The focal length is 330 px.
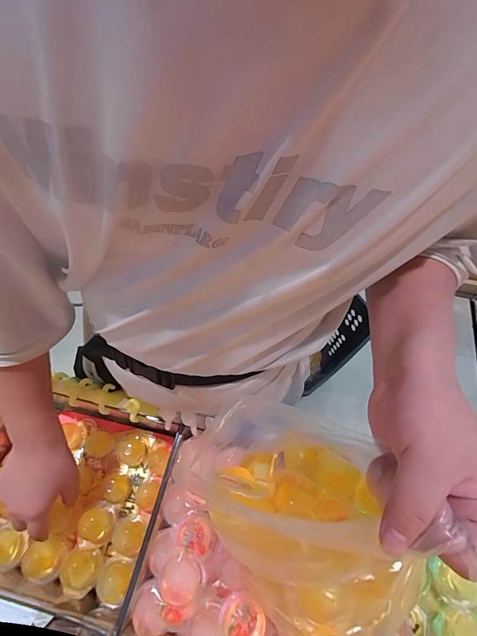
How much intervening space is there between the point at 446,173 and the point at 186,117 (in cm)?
15.0

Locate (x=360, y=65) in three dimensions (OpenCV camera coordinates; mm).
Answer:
(54, -112, 146)

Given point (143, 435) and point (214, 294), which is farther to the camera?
point (143, 435)

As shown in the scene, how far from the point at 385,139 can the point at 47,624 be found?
591 mm

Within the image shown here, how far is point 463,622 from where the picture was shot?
38.1 cm

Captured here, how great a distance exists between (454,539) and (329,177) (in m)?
0.211

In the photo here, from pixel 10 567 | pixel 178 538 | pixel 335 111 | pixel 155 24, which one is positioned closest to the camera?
pixel 155 24

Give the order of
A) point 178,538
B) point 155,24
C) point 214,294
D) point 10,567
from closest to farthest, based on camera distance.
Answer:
1. point 155,24
2. point 214,294
3. point 178,538
4. point 10,567

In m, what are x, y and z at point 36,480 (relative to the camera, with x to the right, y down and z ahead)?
(-0.252, 0.203, 0.410)

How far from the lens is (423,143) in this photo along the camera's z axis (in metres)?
0.176

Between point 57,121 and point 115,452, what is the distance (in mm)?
529

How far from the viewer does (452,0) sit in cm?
13.8

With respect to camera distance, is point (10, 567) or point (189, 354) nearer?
point (189, 354)

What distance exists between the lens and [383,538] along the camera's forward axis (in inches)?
7.74

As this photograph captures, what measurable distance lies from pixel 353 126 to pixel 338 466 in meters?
0.294

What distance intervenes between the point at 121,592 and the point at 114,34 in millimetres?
566

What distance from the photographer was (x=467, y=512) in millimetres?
184

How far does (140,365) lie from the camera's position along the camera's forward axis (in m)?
0.355

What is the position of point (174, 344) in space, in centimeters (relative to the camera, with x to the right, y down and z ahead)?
(-5.7, 2.4, 29.4)

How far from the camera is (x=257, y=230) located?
0.212m

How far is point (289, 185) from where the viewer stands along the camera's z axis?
191 millimetres

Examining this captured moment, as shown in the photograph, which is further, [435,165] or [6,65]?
[435,165]

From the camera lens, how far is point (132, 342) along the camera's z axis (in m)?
0.316
